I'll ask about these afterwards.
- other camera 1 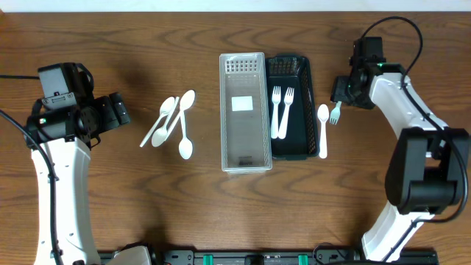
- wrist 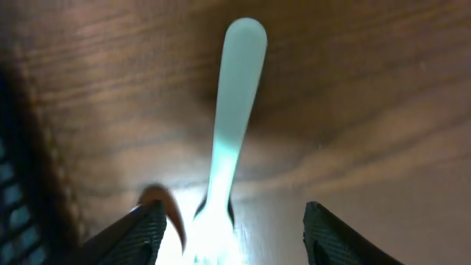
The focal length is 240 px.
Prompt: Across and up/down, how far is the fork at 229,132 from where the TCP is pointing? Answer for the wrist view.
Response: Just 0.3 cm to the left and 1.4 cm up.

